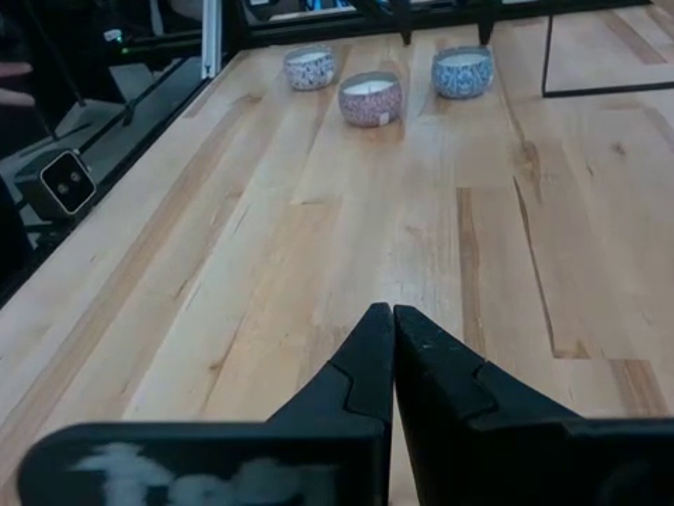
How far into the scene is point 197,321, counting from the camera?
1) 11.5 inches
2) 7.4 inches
1) 11.5 inches

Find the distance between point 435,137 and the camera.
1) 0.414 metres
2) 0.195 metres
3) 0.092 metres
1) 0.414 metres

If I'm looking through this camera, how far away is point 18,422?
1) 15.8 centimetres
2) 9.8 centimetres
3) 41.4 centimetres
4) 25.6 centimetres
4) 25.6 centimetres

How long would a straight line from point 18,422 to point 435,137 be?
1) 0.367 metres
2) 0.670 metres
1) 0.367 metres

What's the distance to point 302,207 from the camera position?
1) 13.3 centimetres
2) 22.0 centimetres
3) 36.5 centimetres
3) 36.5 centimetres

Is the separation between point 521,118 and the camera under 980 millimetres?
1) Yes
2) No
1) Yes

